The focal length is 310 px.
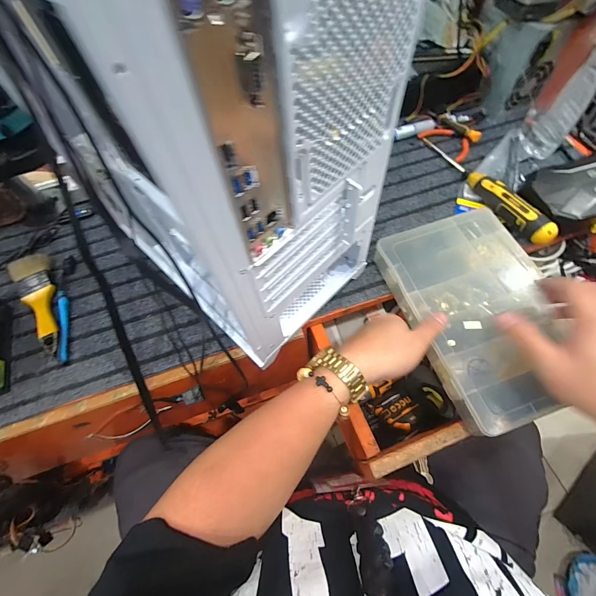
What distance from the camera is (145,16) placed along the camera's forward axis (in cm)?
10.1

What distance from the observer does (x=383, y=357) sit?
1.103 ft

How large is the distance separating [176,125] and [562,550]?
1376 mm

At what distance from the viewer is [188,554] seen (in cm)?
25.6

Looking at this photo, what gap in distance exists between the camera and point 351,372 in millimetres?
320

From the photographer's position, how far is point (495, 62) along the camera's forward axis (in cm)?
59.1

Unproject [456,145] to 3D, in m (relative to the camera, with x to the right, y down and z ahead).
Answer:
(0.305, -0.294, 0.602)

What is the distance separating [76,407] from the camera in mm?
408

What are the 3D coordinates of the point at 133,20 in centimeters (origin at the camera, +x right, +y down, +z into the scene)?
(-5.2, -8.9, 10.0)

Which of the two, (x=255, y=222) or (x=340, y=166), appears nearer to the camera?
(x=255, y=222)

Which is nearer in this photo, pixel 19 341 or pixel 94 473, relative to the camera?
pixel 19 341

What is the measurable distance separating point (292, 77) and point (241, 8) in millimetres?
41

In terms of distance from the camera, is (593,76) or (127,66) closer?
(127,66)

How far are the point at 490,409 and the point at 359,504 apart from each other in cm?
18.3

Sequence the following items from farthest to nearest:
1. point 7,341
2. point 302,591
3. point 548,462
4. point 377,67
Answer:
1. point 548,462
2. point 7,341
3. point 302,591
4. point 377,67

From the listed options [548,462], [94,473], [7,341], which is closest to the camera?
[7,341]

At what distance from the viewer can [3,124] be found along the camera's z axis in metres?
0.39

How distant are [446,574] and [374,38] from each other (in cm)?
40.7

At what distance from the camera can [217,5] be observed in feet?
0.38

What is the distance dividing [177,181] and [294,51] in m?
0.08

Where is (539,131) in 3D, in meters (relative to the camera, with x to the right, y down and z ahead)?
(0.440, -0.303, 0.569)

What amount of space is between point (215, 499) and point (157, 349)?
234 millimetres

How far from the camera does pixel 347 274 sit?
0.45 metres
